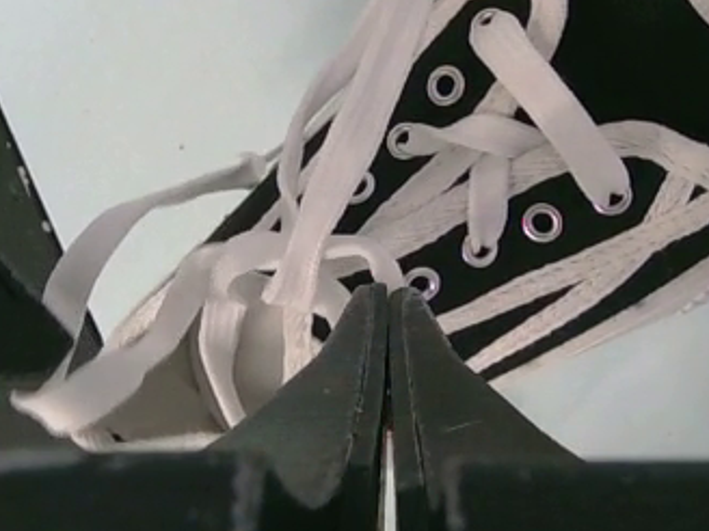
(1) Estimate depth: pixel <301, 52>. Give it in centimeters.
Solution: 27.8 cm
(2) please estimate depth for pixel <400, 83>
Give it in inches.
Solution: 6.3 in
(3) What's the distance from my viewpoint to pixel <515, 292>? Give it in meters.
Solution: 0.184 m
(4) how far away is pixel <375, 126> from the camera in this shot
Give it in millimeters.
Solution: 162 mm
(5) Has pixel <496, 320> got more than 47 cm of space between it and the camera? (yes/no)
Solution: no
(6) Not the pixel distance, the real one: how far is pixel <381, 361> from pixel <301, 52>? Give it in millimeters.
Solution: 191 mm
